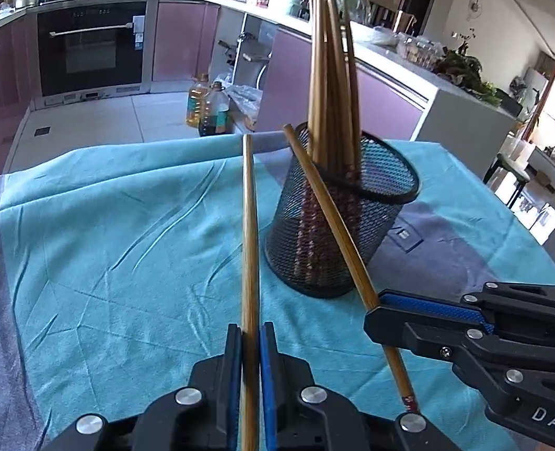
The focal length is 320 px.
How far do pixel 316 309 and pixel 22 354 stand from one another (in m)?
0.19

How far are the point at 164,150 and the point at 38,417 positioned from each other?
246mm

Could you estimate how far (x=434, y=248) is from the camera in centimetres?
29.5

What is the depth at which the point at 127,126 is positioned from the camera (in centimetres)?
168.0

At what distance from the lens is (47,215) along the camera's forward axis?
0.20m

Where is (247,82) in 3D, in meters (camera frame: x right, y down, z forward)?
(-0.147, -0.773, 1.609)

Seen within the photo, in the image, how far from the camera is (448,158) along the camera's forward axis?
0.50 m

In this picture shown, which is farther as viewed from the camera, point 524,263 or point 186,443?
point 524,263

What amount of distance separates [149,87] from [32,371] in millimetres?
2332

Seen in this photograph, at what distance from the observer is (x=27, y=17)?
1208mm

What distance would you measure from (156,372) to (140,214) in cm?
12.5

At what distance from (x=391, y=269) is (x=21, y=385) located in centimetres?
27.8

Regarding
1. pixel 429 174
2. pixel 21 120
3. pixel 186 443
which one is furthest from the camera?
pixel 21 120

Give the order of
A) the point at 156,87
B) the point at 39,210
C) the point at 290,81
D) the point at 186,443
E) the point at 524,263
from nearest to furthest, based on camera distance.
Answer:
the point at 186,443, the point at 39,210, the point at 524,263, the point at 290,81, the point at 156,87

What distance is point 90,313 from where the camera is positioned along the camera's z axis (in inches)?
6.43

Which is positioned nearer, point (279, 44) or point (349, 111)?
point (349, 111)

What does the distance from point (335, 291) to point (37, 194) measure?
242 millimetres

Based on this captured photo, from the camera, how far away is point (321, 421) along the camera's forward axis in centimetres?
6.6

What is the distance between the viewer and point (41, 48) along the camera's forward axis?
1403 millimetres

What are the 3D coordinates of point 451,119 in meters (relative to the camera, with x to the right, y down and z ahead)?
(0.458, -0.283, 0.725)

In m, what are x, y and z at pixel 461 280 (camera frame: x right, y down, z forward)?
(0.178, 0.049, 0.271)

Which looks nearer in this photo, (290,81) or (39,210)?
(39,210)

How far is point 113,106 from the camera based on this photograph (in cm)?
184.4
